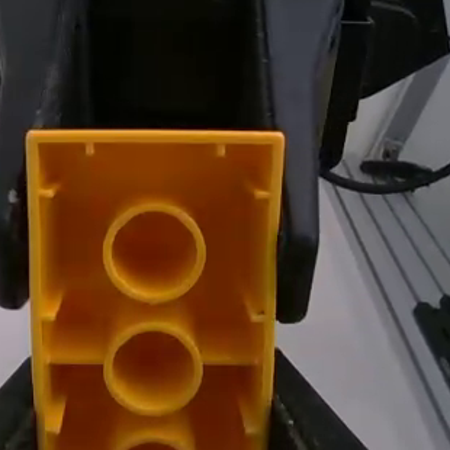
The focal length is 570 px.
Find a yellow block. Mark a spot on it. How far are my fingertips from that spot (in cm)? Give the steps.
Where the fingertips would meet: pixel (153, 382), depth ≈ 9.5 cm
Yellow block: pixel (156, 222), depth ≈ 7.7 cm
Ahead = object depth − fingertip depth = 7.7 − 9.5 = -1.8 cm
Right of the fingertips ≈ 0.0 cm
Down from the fingertips ≈ -2.8 cm
Total distance = √(ahead² + right² + down²) = √((-1.8)² + 0.0² + (-2.8)²) = 3.3 cm
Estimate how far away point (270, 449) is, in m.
0.074
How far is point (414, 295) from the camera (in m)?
0.632
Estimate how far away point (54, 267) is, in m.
0.078
